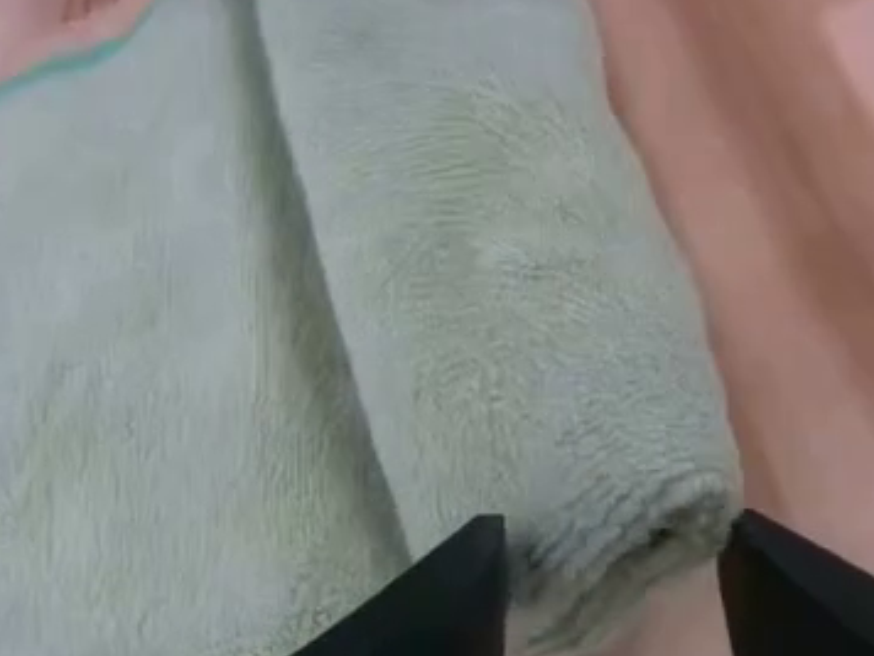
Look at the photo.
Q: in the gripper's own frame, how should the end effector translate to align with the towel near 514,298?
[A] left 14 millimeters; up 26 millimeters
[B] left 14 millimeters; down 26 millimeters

[A] left 14 millimeters; up 26 millimeters

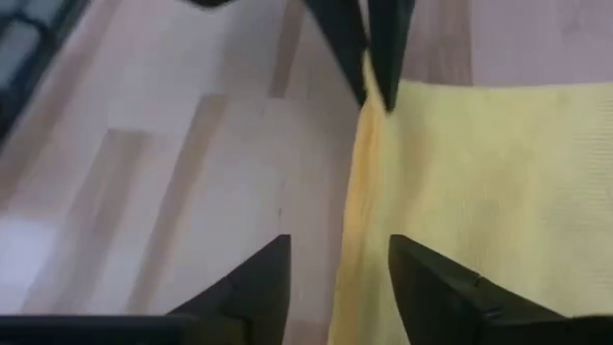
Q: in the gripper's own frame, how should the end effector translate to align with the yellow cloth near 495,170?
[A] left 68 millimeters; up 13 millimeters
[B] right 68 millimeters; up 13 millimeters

[B] right 68 millimeters; up 13 millimeters

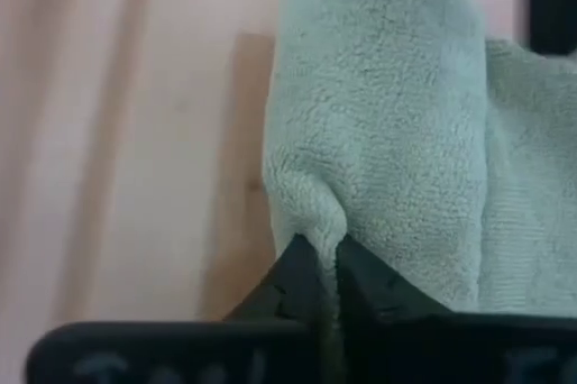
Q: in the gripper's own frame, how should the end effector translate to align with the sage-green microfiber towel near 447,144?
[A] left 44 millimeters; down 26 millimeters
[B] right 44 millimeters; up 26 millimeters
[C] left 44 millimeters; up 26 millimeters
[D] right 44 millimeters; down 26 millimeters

[B] right 44 millimeters; up 26 millimeters

